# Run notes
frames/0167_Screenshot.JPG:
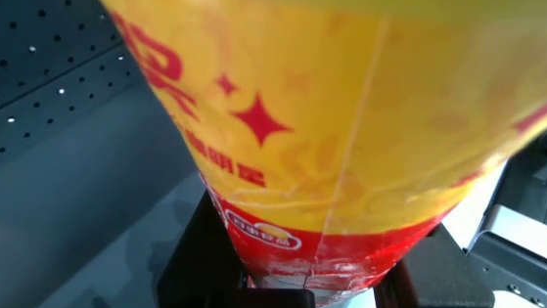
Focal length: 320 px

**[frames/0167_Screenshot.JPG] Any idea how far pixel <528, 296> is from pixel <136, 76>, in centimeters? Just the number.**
53.0

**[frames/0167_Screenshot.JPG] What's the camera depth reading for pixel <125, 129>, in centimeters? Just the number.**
35.0

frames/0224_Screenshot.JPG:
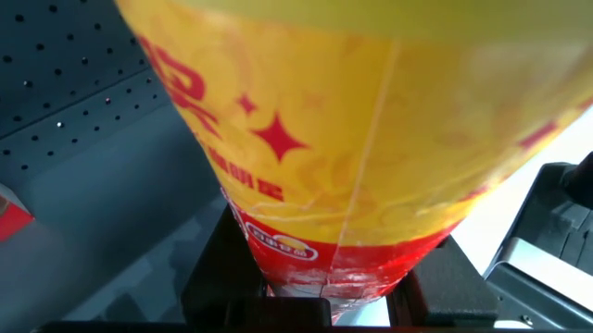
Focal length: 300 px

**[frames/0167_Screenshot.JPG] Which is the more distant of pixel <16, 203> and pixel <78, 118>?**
pixel <78, 118>

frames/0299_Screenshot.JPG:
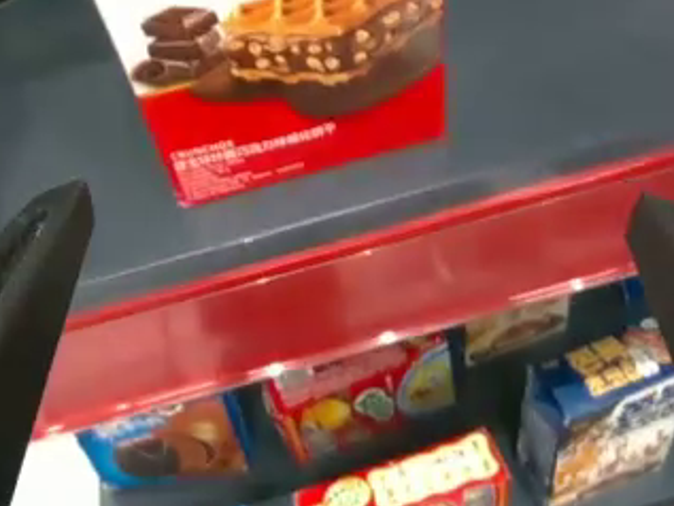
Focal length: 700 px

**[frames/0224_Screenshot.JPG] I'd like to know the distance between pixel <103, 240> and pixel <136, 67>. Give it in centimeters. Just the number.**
18.4

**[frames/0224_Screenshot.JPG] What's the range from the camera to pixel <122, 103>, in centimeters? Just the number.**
33.5

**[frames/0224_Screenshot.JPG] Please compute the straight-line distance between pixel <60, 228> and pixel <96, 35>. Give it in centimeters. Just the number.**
18.1

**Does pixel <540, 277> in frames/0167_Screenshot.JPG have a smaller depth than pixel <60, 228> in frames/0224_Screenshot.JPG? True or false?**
false

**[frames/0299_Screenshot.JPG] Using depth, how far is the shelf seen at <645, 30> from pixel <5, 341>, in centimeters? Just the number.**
25.7

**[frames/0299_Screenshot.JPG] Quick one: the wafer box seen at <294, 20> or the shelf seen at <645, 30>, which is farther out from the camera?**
shelf

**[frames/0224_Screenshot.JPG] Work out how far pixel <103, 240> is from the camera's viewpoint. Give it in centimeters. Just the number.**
27.3

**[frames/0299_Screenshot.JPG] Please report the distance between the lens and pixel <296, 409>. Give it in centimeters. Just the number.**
55.0

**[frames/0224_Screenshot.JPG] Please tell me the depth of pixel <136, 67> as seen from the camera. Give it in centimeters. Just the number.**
32.6

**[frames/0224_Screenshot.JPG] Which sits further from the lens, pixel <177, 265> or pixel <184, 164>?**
pixel <184, 164>

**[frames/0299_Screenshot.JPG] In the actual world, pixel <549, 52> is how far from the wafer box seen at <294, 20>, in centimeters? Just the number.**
11.6

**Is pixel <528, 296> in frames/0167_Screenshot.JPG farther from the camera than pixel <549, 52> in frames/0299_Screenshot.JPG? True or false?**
true

